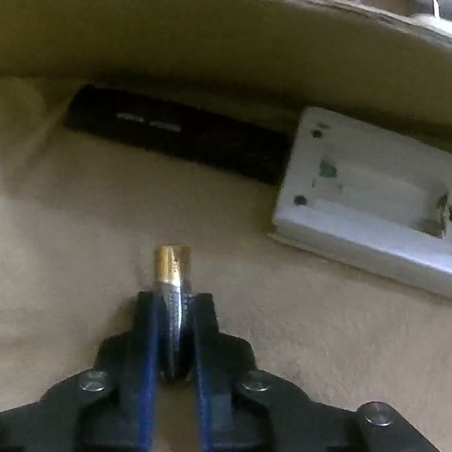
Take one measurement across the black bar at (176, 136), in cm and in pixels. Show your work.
True span ≈ 1.9 cm
Endpoints: (171, 156), (185, 105)
Span in pixels = √((185 − 171)² + (156 − 105)²) = 53 px
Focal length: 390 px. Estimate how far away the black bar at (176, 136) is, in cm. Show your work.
Distance = focal length × true span / span in pixels = 390 × 1.9 / 53 = 14.0 cm
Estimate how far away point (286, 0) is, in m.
0.065
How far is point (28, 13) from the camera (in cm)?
8.8
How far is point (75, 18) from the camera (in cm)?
8.9
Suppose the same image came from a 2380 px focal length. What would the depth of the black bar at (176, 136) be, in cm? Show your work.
Distance = focal length × true span / span in pixels = 2380 × 1.9 / 53 = 85.3 cm
